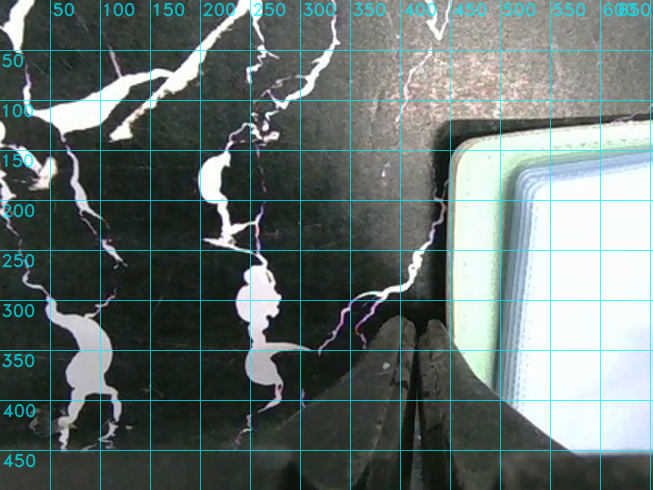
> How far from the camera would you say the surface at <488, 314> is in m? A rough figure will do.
0.14
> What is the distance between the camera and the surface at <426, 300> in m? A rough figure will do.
0.15
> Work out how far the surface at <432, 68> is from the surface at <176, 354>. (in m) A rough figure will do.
0.08
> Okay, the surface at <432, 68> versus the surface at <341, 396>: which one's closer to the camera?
surface at <341, 396>
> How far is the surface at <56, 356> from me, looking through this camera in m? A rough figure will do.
0.14
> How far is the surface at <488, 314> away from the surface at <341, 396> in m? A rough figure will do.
0.06
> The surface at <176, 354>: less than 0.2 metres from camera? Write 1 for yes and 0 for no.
1
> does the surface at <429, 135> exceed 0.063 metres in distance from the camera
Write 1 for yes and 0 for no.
1
